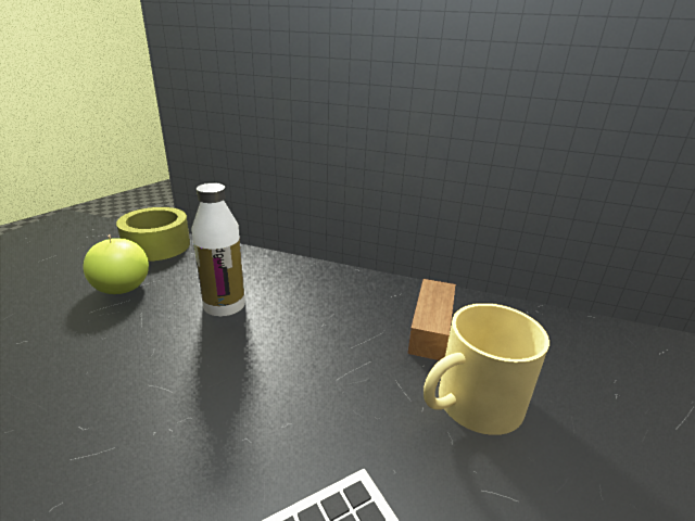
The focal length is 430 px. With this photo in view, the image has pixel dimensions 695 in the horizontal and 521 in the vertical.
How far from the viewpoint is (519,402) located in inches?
14.86

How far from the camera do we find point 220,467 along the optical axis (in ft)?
1.160

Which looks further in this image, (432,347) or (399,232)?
(399,232)

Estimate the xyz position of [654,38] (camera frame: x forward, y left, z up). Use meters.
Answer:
(0.661, -0.476, 0.345)

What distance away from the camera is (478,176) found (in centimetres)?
83.8

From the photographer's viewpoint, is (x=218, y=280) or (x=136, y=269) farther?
(x=136, y=269)

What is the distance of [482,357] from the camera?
359 mm

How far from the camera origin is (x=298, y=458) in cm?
36.4

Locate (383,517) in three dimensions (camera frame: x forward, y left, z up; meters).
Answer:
(0.306, -0.026, -0.185)

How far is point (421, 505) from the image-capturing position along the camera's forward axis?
332 mm

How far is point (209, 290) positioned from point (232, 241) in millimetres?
70

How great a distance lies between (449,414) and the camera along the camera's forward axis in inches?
16.17

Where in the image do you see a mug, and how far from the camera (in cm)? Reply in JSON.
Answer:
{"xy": [484, 378], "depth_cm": 36.6}

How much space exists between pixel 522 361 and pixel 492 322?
0.082 m

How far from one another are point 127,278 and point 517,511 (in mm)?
494

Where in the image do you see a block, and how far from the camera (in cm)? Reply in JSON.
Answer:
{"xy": [432, 320], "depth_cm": 48.2}

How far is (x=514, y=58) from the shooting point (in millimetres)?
731

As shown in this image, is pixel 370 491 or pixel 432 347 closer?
pixel 370 491

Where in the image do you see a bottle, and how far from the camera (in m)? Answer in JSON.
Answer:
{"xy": [217, 253], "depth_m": 0.494}

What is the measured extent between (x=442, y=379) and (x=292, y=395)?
0.491 feet
